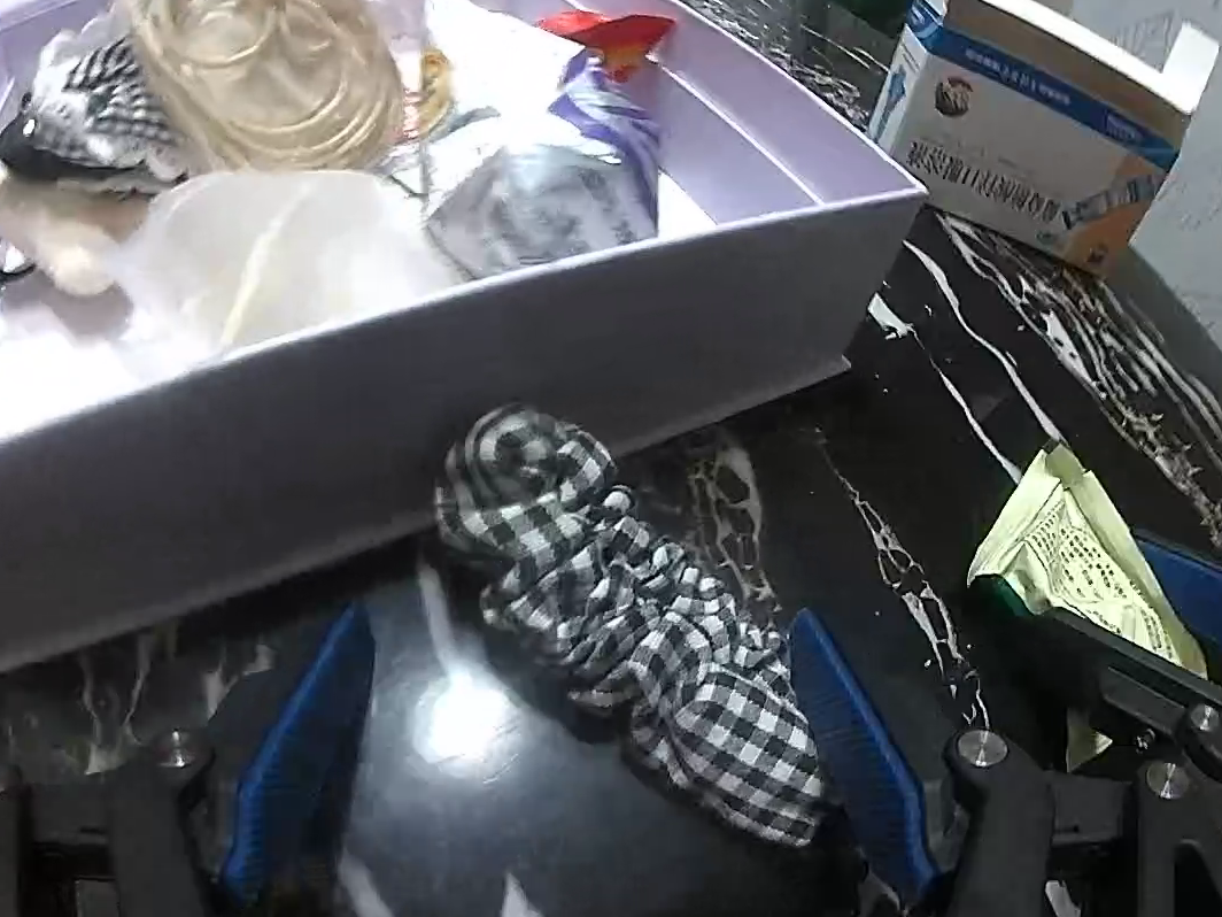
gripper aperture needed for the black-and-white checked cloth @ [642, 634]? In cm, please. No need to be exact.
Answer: 3 cm
